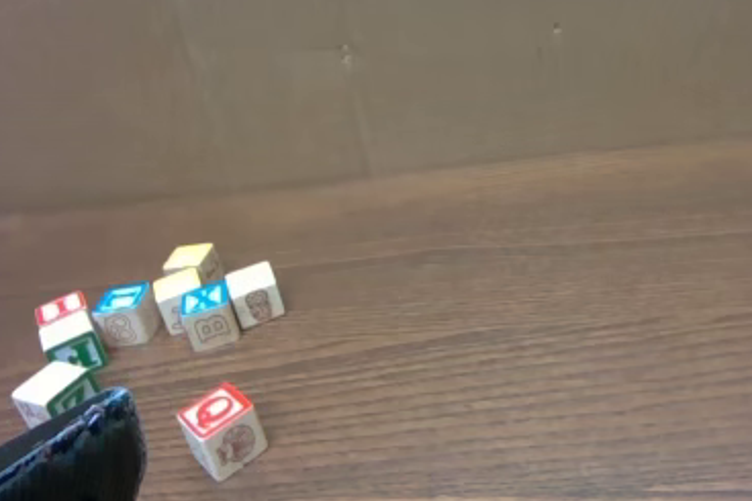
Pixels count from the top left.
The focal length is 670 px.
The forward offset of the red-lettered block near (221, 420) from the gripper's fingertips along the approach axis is 18 cm.
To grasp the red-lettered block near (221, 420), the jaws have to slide left.
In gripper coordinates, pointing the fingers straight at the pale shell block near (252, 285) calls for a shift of 14 cm to the left and 18 cm down.
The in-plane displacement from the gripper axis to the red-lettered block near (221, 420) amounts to 12 cm to the left and 18 cm down.
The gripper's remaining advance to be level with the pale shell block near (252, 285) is 30 cm.
